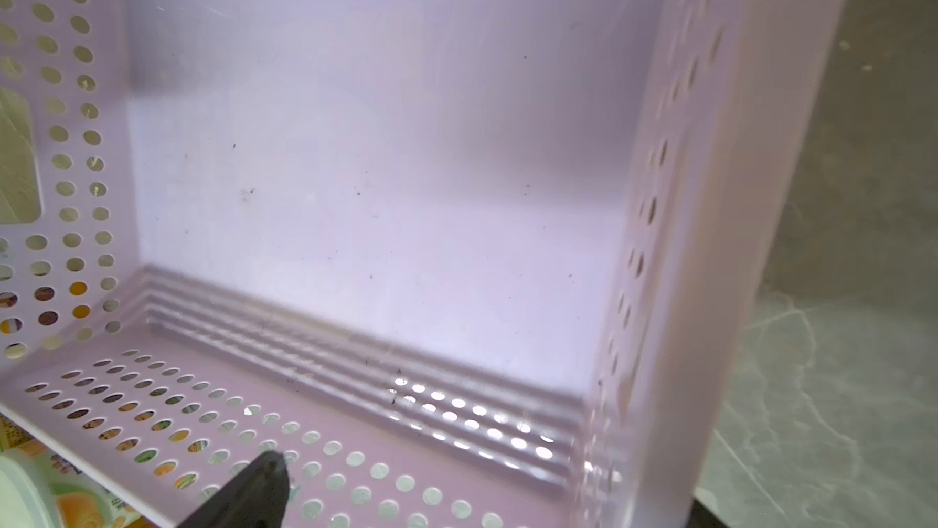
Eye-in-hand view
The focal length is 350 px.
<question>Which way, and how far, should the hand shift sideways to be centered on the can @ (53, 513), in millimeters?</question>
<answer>223 mm left</answer>
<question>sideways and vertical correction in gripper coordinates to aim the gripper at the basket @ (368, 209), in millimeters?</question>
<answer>41 mm left / 32 mm up</answer>
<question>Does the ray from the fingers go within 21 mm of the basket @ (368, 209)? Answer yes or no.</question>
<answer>no</answer>
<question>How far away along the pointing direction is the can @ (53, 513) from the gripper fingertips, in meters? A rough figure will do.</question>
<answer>0.06 m</answer>
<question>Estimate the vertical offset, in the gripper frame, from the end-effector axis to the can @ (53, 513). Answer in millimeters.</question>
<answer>117 mm down</answer>
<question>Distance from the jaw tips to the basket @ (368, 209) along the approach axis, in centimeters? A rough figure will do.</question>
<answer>11 cm</answer>
